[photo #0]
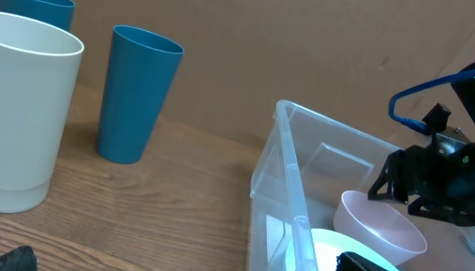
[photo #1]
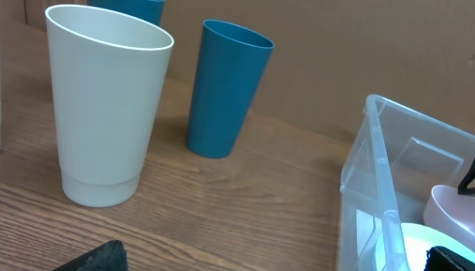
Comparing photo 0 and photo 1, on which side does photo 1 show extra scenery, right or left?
Left
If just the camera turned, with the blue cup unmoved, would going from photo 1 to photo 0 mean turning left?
No
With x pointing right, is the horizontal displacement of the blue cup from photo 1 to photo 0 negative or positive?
Negative
